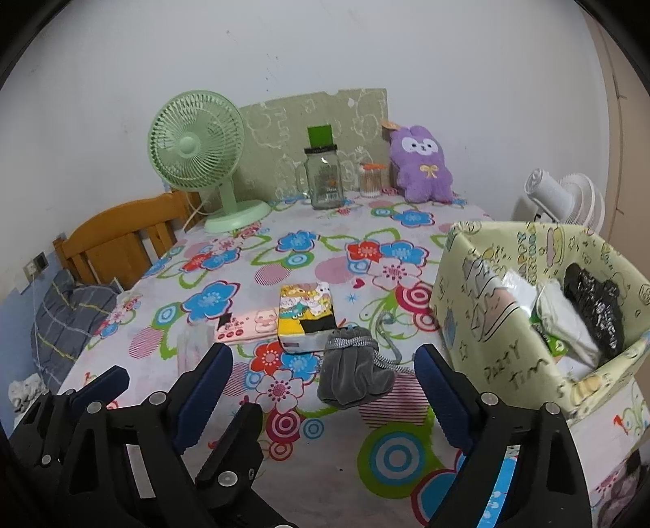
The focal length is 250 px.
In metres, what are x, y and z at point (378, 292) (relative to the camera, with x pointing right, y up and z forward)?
(0.062, -0.016, 0.276)

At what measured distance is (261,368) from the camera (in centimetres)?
21.0

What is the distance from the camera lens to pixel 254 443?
8.5 cm

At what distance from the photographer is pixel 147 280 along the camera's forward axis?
388 mm

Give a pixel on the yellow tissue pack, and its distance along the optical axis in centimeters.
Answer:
[305, 317], 21.9 centimeters

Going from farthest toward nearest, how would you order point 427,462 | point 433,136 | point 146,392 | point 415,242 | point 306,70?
point 433,136
point 306,70
point 415,242
point 146,392
point 427,462

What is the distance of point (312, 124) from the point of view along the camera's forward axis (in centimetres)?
55.7

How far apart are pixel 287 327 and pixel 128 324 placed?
0.881 feet

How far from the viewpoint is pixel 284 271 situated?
0.344m

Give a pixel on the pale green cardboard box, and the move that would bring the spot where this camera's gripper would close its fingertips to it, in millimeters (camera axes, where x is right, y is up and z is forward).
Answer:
(496, 325), offset (87, 13, -25)

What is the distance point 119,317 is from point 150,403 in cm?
36.1

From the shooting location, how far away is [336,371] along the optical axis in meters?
0.165

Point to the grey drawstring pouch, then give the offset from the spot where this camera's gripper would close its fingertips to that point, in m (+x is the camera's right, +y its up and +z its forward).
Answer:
[354,376], offset (0.020, -0.029, 0.030)

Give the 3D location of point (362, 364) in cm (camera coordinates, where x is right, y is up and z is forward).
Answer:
(2.7, -5.9, 16.3)

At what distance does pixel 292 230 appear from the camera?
460mm

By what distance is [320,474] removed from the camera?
12.6cm

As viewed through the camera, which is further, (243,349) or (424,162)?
(424,162)

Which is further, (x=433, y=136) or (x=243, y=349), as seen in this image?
(x=433, y=136)

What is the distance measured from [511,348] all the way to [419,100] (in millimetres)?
668

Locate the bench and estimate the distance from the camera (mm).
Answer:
(333, 467), 130 mm

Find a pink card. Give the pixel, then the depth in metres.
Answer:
(248, 325), 0.245 metres

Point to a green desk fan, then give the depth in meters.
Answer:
(199, 159), 0.397 meters

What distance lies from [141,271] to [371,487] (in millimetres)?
985
